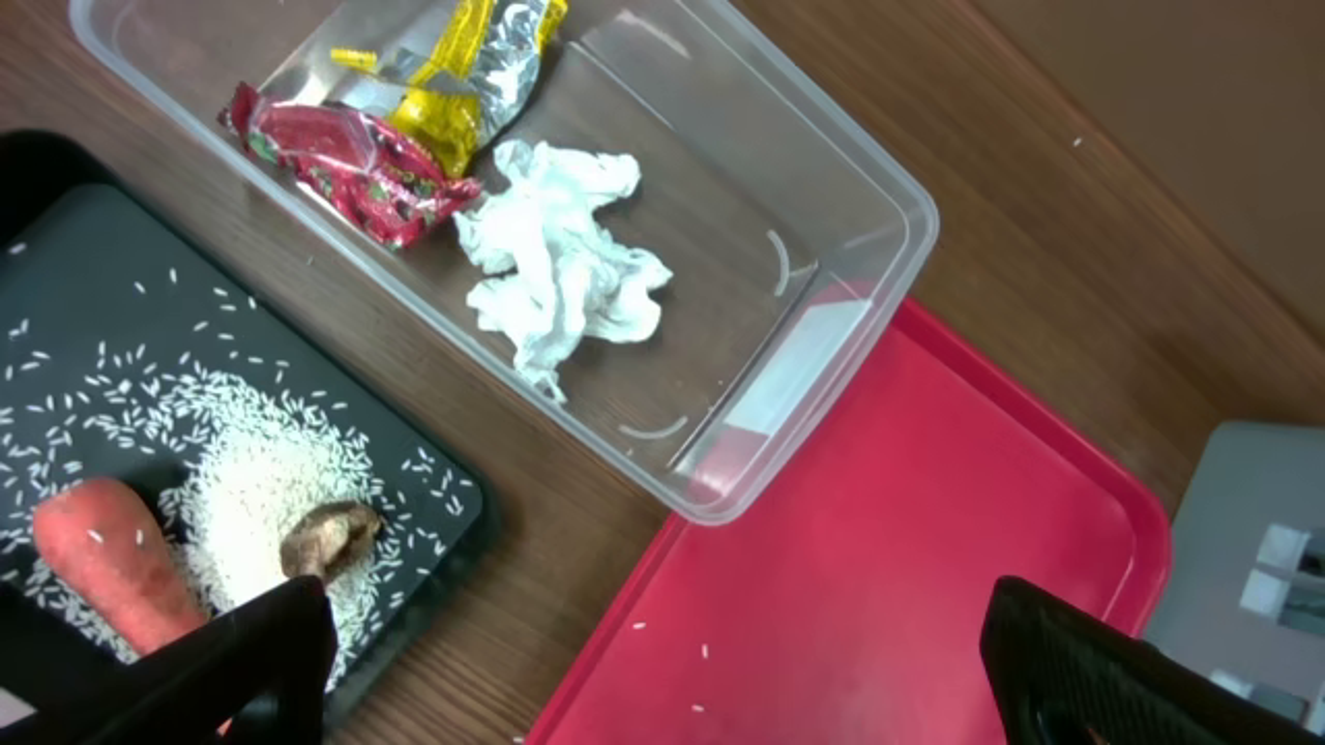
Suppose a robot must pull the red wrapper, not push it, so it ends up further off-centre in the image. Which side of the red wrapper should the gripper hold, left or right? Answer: left
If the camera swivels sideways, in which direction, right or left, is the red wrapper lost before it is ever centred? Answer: right
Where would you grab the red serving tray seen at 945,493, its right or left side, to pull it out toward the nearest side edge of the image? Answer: right
